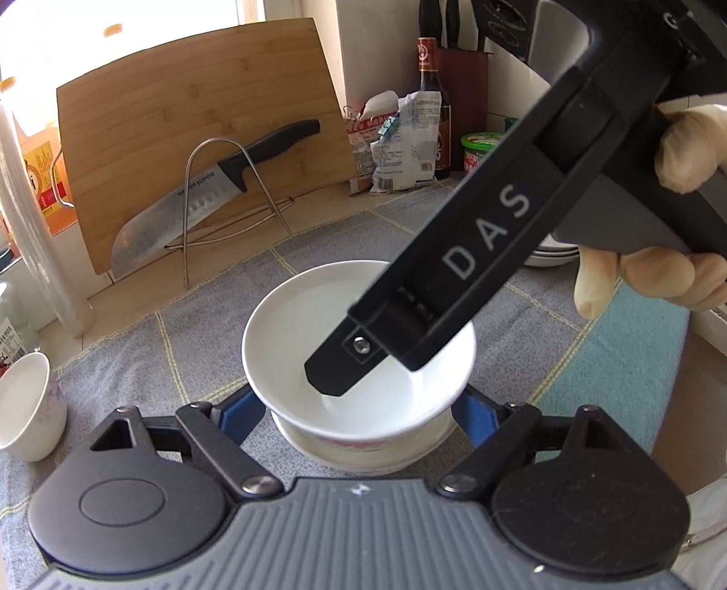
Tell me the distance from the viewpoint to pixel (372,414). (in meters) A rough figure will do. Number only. 0.16
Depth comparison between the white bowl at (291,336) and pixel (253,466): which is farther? white bowl at (291,336)
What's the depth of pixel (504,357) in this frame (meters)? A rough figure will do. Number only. 0.25
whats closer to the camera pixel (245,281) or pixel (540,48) pixel (540,48)
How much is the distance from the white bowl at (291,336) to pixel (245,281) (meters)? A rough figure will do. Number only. 0.21
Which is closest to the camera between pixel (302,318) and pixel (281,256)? pixel (302,318)
